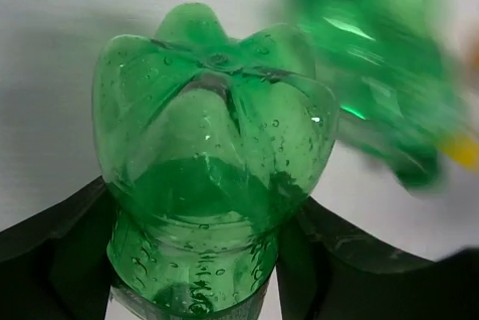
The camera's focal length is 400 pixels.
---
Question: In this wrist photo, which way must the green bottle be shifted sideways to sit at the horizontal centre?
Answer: left

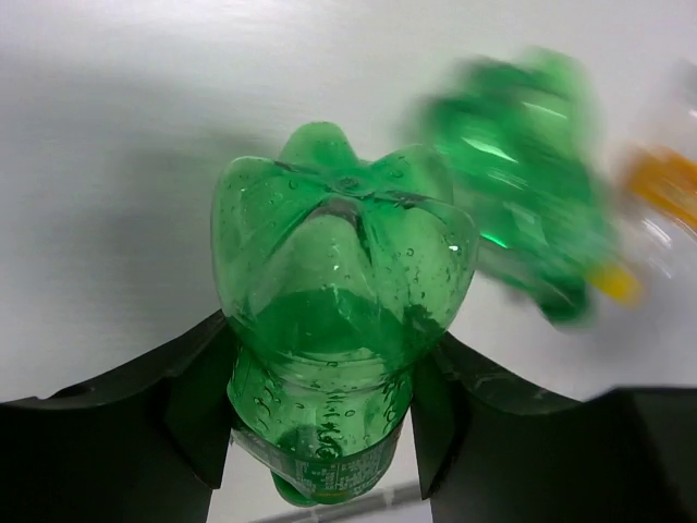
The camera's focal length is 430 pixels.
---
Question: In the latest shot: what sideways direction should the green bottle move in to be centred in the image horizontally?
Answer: left

